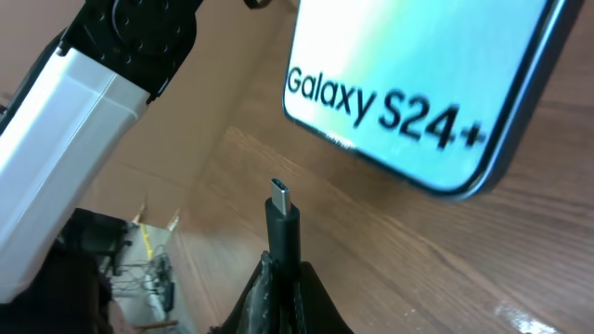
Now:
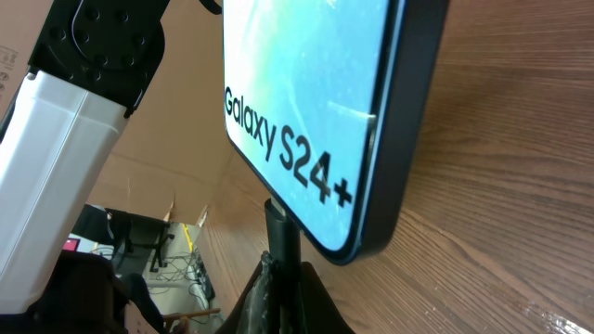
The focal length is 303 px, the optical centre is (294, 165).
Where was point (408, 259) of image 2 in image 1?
[389, 264]
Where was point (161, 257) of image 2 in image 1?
[116, 265]
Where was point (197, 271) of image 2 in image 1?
[155, 280]
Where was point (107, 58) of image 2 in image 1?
[141, 45]
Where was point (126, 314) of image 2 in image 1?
[110, 311]
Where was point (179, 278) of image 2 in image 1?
[135, 288]
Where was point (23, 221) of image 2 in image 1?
[27, 203]
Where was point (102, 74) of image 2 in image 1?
[132, 58]
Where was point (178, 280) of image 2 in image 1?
[134, 290]
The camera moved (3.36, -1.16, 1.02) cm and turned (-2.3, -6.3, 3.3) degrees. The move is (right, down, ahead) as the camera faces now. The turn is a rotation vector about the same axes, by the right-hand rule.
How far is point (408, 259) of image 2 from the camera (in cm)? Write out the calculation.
Same point in image 1: (389, 264)
Lens distortion: small
Corrected for the turn = (389, 264) rotated by (2.3, 6.3, -3.3) degrees = (431, 248)
Disparity in x = 431 - 408 = 23 px
Pixels from centre = 431 - 294 = 137 px
Depth = (focal length × move right - pixels from centre × move ahead) / disparity = (303 × 3.36 - 137 × 1.02) / 23 = (1018.08 - 139.74) / 23 = 878.34 / 23 = 38.2 cm
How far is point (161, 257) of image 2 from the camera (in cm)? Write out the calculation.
Same point in image 1: (116, 265)
Lens distortion: small
Corrected for the turn = (116, 265) rotated by (2.3, 6.3, -3.3) degrees = (165, 255)
Disparity in x = 165 - 161 = 4 px, too small to triangulate
Depth by eye ≈ 360.3 cm
